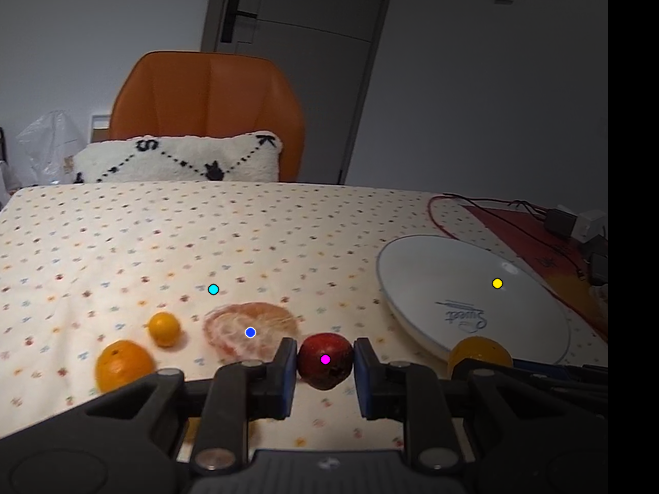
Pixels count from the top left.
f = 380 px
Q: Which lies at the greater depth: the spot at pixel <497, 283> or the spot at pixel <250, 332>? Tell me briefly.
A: The spot at pixel <497, 283> is further away.
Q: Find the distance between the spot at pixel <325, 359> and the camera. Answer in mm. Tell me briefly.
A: I'd say 132 mm.
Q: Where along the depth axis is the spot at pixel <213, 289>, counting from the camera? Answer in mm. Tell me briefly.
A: Depth: 330 mm.
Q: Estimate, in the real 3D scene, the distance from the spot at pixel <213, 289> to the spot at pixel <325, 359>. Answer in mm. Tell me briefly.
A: 217 mm
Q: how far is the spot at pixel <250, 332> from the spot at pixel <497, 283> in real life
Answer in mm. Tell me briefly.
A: Approximately 284 mm.
